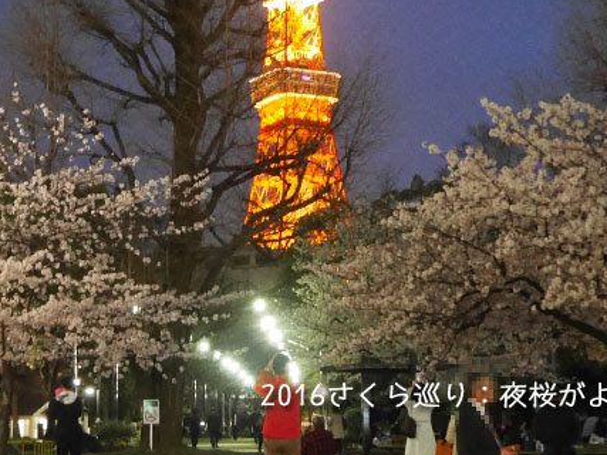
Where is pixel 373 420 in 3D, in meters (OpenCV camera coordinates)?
(2.36, 6.51, 42.30)

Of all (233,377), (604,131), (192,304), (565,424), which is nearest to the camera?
(565,424)

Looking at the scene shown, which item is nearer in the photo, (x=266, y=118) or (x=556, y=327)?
(x=556, y=327)

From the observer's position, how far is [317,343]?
42602mm

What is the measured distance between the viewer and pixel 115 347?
24.4m

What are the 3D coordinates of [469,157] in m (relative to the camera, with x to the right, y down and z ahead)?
(3.13, -1.32, 23.53)

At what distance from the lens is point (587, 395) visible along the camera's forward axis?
43.6m

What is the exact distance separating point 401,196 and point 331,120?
76.4 ft

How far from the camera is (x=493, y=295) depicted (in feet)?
78.2

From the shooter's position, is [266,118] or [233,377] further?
[233,377]

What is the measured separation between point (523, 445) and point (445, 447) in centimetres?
1600

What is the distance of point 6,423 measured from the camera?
845 inches

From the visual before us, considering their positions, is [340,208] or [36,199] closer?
[36,199]

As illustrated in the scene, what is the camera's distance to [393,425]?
139ft

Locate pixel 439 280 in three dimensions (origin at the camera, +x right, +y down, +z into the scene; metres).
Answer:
(2.55, 1.00, 23.37)

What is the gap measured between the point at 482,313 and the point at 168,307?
849cm

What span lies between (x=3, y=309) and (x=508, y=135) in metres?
9.98

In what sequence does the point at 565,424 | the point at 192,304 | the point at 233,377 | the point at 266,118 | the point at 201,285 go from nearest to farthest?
the point at 565,424, the point at 192,304, the point at 201,285, the point at 266,118, the point at 233,377

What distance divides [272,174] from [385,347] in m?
10.9

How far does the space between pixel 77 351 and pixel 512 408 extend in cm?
1682

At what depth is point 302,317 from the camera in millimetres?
42992

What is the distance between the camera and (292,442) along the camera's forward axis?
12.4 m

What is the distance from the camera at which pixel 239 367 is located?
211 ft
